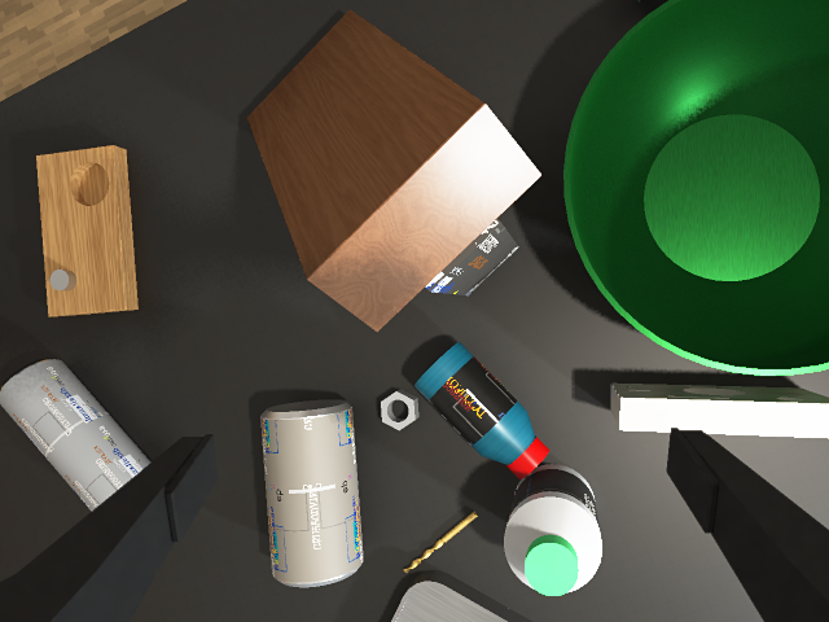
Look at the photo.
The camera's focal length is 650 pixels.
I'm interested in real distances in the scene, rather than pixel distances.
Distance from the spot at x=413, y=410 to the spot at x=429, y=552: 11.1 centimetres
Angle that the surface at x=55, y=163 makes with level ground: 0 deg
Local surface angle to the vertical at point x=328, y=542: 53 deg
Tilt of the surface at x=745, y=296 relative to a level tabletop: 43 deg
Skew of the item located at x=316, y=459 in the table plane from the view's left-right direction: 86 deg
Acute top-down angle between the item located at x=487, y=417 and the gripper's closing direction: 46 deg
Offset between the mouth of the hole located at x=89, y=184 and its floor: 1.1 centimetres
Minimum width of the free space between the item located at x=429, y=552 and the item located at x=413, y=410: 8.1 centimetres
